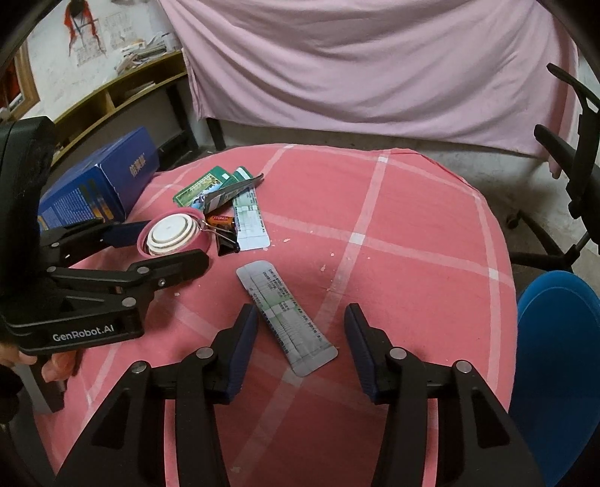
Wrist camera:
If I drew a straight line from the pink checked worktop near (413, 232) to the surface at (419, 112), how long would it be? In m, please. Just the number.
0.819
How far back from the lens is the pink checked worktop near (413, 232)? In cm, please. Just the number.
14.8
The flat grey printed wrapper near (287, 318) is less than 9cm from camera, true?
no
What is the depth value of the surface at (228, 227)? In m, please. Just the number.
0.170
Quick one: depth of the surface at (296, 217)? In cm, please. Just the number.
17.2
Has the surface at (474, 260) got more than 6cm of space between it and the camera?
yes
